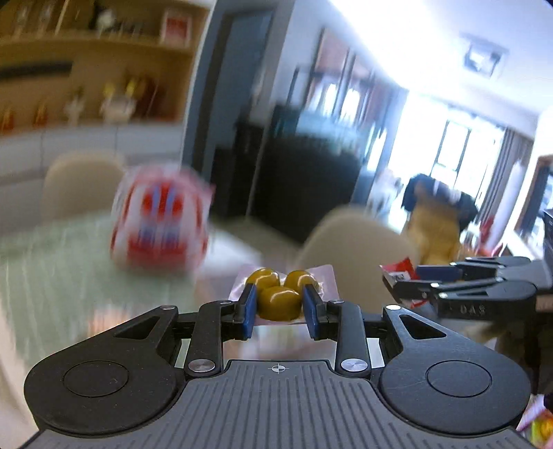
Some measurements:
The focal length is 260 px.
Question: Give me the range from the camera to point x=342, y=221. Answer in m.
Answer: 0.869 meters

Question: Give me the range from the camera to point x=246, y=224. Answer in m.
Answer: 2.625 meters

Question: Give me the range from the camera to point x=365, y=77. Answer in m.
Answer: 3.290 meters

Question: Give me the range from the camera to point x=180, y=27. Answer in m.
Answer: 1.114 meters

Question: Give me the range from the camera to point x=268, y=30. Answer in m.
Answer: 2.090 meters

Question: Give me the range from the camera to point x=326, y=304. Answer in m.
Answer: 0.109 meters

